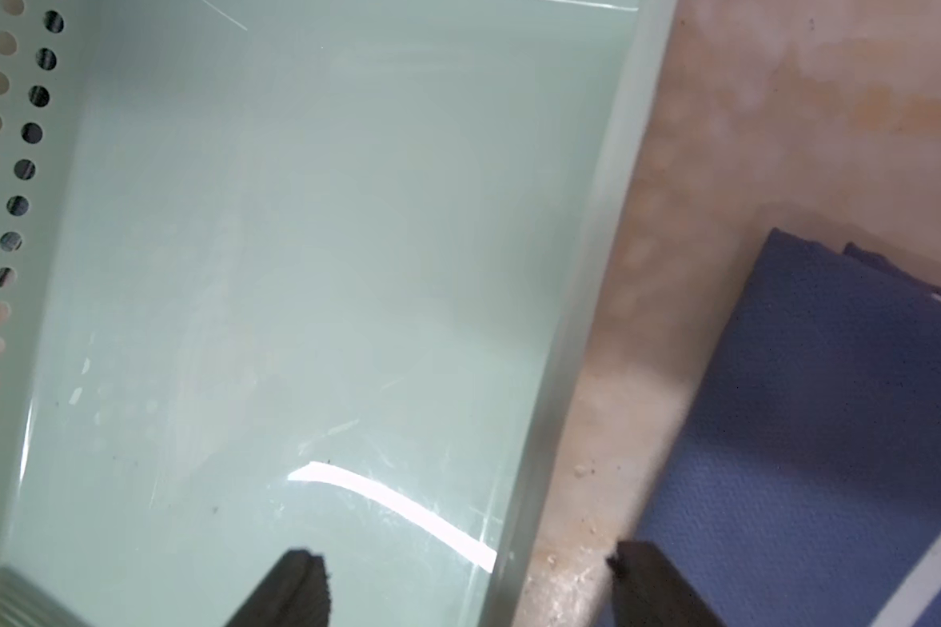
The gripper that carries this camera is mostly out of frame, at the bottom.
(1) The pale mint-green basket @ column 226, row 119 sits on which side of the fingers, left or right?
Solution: The answer is left.
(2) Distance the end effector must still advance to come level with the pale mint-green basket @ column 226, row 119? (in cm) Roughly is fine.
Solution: 15 centimetres along the approach axis.
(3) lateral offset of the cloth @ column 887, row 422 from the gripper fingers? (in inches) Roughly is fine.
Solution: Just about 4 inches right.
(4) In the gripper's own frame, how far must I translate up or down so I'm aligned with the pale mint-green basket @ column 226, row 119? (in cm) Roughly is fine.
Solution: Shift 5 centimetres up.
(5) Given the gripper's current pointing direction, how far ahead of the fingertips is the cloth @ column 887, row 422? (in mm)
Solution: Approximately 51 millimetres.
